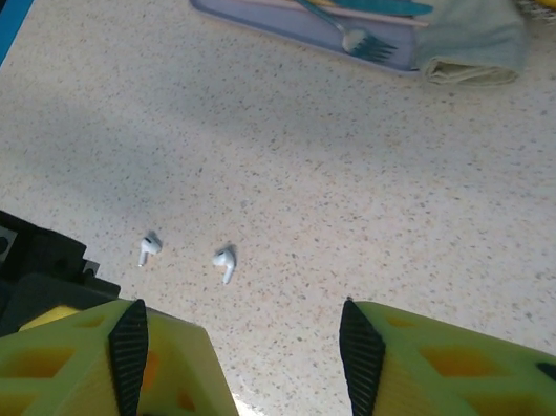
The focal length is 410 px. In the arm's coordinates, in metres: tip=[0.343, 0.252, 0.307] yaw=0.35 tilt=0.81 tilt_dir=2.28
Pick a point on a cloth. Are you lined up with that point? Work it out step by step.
Cloth: at (473, 43)
Going straight down, the gripper lands at: (360, 296)
Offset right in the picture ≈ 0.112 m
Offset up in the picture ≈ 0.200 m
Picture right, in the arm's axes = (cos(yaw), sin(yaw)) = (cos(0.35), sin(0.35)) = (0.939, 0.343)
Picture up, in the arm's axes = (-sin(yaw), cos(yaw)) = (-0.343, 0.939)
Move = offset right * picture right + offset up * picture up = 0.112 * (0.939, 0.343) + 0.200 * (-0.343, 0.939) = (0.037, 0.226) m
Goal = tip + move = (0.343, 0.252) + (0.037, 0.226) = (0.380, 0.478) m
Distance to move = sqrt(0.037^2 + 0.226^2) = 0.229 m
Lined up (within 0.02 m)? 0.229 >= 0.02, so no
